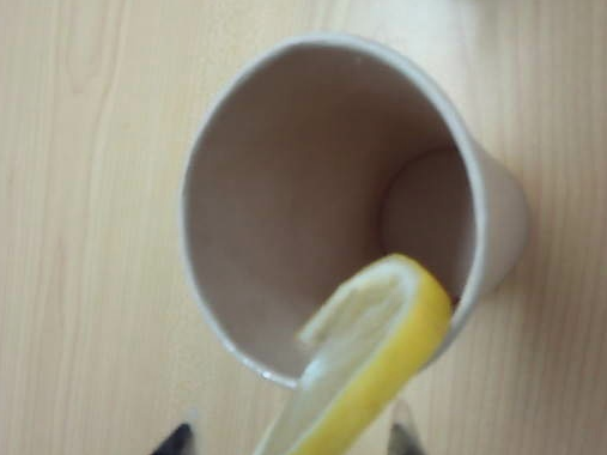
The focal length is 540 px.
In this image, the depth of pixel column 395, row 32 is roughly 0.204 m.
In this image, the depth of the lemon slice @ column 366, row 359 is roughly 0.090 m.
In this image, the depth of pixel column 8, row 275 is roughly 0.346 m.
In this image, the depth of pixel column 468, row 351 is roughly 0.186 m.
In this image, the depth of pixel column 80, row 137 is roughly 0.309 m.
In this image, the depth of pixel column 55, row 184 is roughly 0.321 m.
